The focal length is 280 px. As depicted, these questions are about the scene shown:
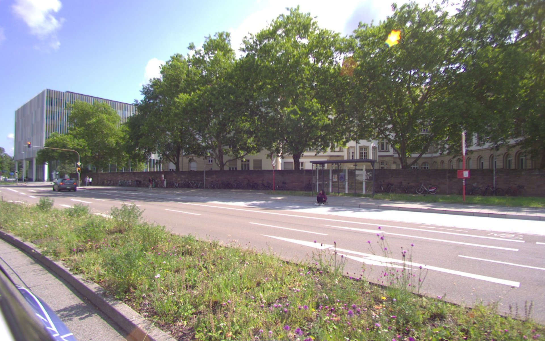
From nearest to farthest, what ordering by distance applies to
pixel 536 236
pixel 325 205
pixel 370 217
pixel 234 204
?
pixel 536 236 < pixel 370 217 < pixel 325 205 < pixel 234 204

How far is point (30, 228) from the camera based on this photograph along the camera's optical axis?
6.60 m

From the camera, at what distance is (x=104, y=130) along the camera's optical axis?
50900 mm

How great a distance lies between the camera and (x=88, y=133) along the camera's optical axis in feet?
168

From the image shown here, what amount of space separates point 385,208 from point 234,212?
7531 mm

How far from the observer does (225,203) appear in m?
18.7

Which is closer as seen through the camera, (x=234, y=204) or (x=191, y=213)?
(x=191, y=213)

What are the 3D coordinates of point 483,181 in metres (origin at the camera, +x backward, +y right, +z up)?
(-24.67, 18.76, -0.97)

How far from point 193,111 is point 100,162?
120ft

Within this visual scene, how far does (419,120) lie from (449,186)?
6392 mm

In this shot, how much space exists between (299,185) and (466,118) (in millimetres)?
15564

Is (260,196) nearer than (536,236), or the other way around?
(536,236)

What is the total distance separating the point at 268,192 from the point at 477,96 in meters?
19.1

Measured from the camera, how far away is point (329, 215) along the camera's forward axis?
12791mm

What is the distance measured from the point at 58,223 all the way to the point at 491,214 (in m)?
14.9

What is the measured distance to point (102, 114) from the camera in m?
54.2

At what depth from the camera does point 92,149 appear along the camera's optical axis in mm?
50037

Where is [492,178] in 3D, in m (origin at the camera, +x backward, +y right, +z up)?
(-24.47, 19.38, -0.79)

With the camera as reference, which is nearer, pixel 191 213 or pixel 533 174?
pixel 191 213

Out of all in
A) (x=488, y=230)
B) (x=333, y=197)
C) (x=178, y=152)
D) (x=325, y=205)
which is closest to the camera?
(x=488, y=230)

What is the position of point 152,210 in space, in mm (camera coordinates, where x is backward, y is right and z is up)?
(-12866, -5277, -1833)

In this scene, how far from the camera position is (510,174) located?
24130 mm

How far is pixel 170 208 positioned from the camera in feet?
47.6
